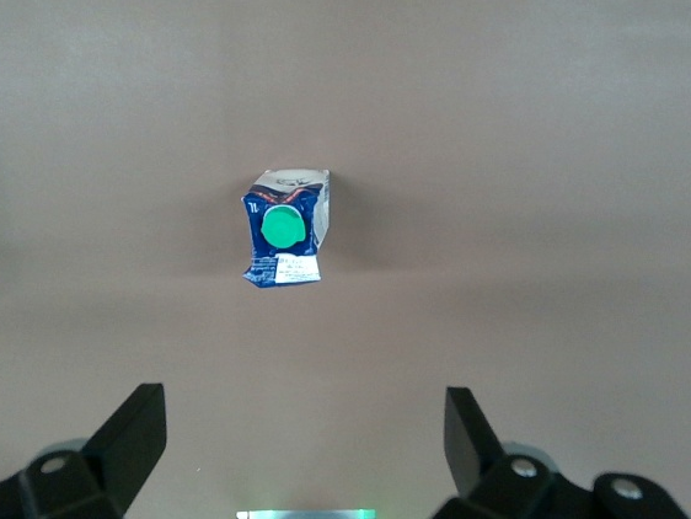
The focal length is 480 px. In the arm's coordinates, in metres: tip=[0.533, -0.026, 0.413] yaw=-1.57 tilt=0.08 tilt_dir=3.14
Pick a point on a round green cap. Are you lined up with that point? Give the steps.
Round green cap: pixel (285, 228)
Where the gripper would land: (327, 224)
Gap right in the picture ≈ -0.030 m
Gap up in the picture ≈ 0.017 m
Picture right, in the arm's axes = (cos(yaw), sin(yaw)) = (cos(-1.57), sin(-1.57)) = (0.001, -1.000)
Picture up, in the arm's axes = (-sin(yaw), cos(yaw)) = (1.000, 0.001)
Move = gap right * picture right + gap up * picture up = -0.030 * (0.001, -1.000) + 0.017 * (1.000, 0.001) = (0.017, 0.030) m
New position = tip + move = (0.533, -0.026) + (0.017, 0.030) = (0.550, 0.004) m
Length of the move = sqrt(0.017^2 + 0.030^2) = 0.034 m
Lined up (within 0.02 m)? 0.034 >= 0.02, so no
